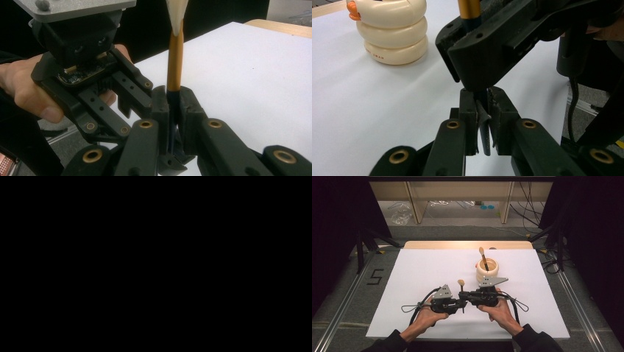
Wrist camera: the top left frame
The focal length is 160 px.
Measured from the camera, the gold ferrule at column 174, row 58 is 8.8 centimeters away.
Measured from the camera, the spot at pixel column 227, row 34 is 46.8 centimeters away.
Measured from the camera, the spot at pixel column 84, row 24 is 11.5 centimeters away.
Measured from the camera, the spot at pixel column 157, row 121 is 7.8 centimeters away.
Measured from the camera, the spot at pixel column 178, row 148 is 9.5 centimeters away.
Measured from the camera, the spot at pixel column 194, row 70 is 37.1 centimeters away.
